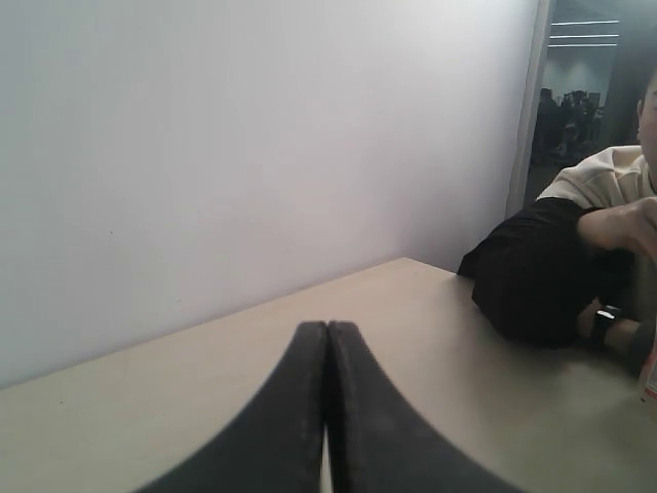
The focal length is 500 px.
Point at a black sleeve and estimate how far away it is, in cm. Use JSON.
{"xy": [535, 272], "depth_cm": 64.2}
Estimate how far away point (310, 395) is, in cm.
8.3
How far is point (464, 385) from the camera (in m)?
0.62
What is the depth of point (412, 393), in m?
0.60
